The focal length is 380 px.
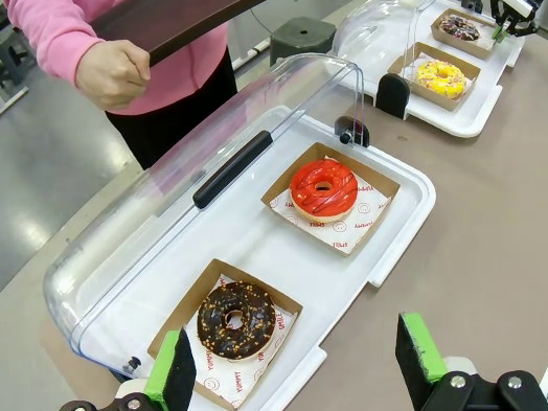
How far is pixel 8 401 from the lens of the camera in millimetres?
1227

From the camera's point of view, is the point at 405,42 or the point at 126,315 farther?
the point at 405,42

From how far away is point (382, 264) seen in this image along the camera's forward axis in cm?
44.1

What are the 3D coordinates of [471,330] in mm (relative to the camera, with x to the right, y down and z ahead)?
(242, 154, 404)

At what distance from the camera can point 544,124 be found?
1.860 ft

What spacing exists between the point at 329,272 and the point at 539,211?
341 millimetres

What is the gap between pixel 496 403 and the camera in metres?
0.08

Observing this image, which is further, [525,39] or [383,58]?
[525,39]

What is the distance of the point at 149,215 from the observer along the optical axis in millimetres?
330

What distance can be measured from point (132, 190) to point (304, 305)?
0.24 meters

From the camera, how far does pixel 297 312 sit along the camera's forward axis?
1.423ft

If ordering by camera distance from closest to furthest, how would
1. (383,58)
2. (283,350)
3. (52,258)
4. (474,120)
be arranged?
(283,350) < (474,120) < (383,58) < (52,258)

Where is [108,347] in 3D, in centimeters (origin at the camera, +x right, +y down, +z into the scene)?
(-20.8, 17.6, 42.0)

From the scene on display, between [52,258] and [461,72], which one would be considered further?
[52,258]

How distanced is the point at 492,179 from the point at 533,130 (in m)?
0.17

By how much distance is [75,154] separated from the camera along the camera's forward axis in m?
2.01

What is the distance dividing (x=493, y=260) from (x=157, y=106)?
2.106 feet

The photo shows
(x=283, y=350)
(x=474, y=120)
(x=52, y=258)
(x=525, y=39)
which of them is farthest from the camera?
(x=52, y=258)

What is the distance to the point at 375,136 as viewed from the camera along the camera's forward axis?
1.922 feet

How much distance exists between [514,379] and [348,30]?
22.07 inches

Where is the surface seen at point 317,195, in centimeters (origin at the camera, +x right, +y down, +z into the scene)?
(5.7, -1.4, 49.4)

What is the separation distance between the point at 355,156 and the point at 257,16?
2.50 m

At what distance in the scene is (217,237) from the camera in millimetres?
511
